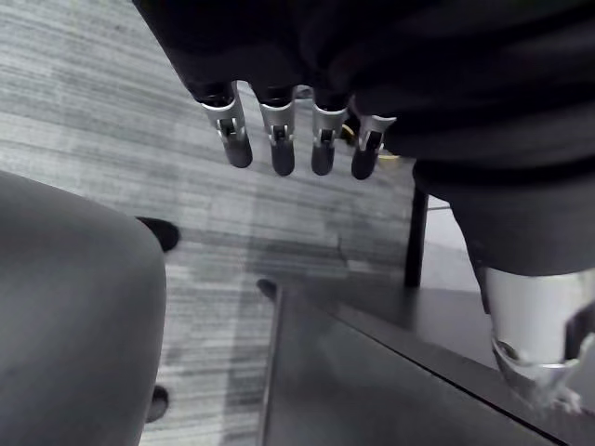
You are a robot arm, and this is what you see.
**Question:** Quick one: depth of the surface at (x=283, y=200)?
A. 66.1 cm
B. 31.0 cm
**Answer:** A

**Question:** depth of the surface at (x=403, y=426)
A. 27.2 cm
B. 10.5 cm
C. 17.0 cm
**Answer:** C

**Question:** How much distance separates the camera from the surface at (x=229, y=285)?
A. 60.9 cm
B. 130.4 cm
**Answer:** A

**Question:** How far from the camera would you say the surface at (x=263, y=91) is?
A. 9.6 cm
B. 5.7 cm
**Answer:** A

